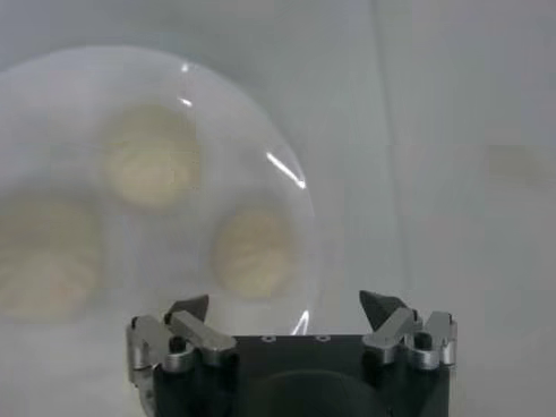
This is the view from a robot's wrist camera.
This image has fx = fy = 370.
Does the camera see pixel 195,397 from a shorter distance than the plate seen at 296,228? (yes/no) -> Yes
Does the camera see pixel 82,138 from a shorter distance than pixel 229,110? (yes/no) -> Yes
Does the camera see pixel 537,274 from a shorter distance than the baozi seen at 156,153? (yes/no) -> No
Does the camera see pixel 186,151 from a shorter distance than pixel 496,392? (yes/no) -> Yes
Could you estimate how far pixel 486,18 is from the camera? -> 16.1 inches
